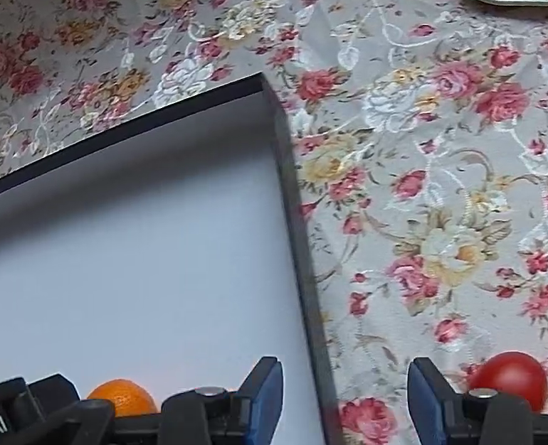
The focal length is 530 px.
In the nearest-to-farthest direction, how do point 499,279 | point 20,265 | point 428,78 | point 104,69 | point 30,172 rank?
1. point 499,279
2. point 428,78
3. point 30,172
4. point 20,265
5. point 104,69

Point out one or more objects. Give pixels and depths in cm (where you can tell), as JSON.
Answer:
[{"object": "tomato", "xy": [509, 377]}, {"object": "box", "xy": [295, 215], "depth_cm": 23.7}]

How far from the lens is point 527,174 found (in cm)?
23.8

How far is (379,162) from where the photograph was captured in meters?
0.27

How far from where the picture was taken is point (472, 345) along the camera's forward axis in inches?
8.56

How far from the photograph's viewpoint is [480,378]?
0.631 ft

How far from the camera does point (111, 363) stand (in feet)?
0.91

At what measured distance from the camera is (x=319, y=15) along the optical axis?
1.071ft

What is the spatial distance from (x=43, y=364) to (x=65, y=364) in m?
0.02

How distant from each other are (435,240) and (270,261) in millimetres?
82

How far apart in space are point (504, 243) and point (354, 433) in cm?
11.2

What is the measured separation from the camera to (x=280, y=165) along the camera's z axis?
237 mm

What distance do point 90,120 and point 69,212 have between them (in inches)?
3.00

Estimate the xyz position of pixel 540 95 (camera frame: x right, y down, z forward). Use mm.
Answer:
(139, -69, 251)

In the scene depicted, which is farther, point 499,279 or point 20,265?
point 20,265

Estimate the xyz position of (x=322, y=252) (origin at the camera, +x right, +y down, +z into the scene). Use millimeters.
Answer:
(24, 14, 260)

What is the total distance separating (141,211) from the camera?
11.98 inches

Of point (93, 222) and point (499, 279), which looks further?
point (93, 222)
